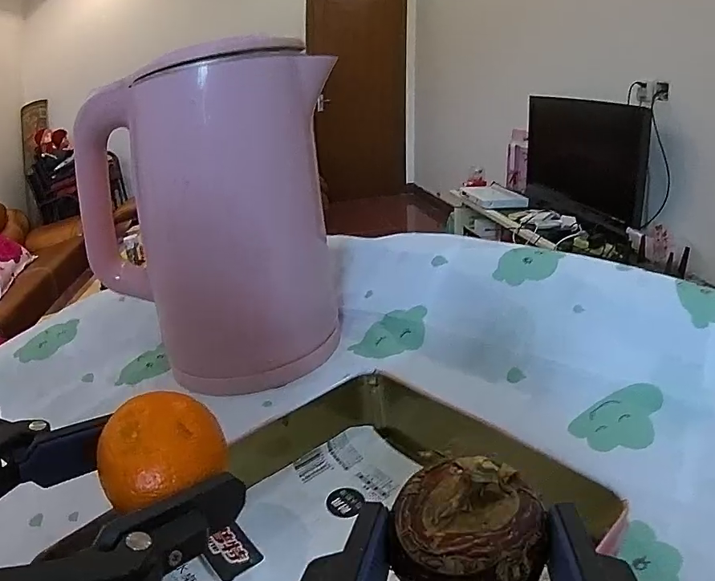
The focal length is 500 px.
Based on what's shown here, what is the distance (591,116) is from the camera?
163.6 centimetres

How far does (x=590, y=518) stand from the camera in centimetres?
15.9

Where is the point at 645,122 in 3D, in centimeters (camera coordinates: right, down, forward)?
(89.7, -60.5, 136.6)

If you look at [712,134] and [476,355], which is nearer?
[476,355]

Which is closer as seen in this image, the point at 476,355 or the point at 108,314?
the point at 476,355

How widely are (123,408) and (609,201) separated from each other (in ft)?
5.85

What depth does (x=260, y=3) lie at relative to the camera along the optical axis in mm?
3696

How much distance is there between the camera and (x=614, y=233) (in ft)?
5.05

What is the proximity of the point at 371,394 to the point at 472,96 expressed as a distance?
10.165ft

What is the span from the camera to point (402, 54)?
13.275 feet

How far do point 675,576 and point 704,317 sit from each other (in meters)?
0.18

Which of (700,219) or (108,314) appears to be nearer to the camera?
(108,314)

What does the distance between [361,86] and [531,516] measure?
4.40m

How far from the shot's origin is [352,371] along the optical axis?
0.33m

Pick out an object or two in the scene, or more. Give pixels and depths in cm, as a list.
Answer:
- dark brown mangosteen (469, 539): 9.2 cm

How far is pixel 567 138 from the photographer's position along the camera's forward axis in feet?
5.91

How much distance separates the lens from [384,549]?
99 millimetres

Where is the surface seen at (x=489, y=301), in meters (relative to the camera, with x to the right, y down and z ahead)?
(0.094, 0.007, 0.344)
